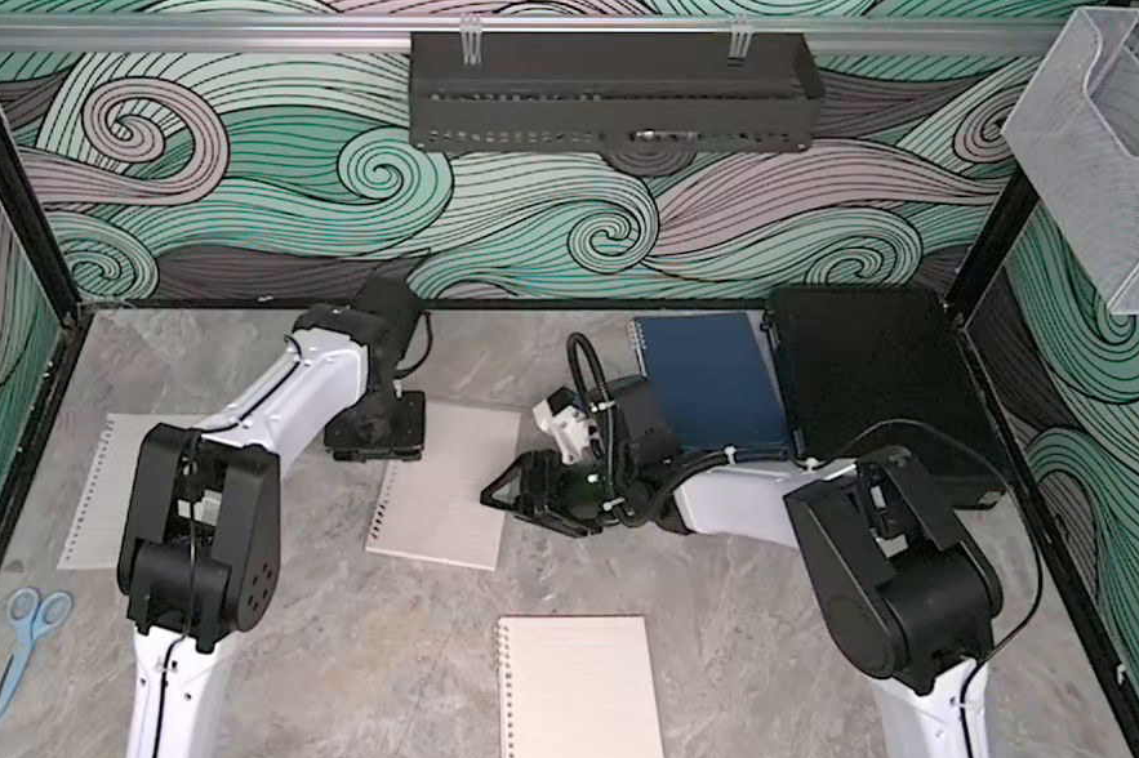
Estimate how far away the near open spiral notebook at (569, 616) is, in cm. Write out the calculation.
Edges: (498, 618), (640, 615)
Actual span ≈ 14.3 cm
Span in pixels = √((640 - 498)² + (618 - 615)²) = 142 px
Focal length ≈ 940 px
Distance = focal length · actual span / span in pixels = 940 · 14.3 / 142 = 94.7 cm
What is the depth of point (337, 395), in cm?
73.3
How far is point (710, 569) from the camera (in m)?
0.988
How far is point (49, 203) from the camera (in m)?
1.160
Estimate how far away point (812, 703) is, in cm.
89.1
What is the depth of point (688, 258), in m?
1.229
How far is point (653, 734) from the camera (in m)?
0.868
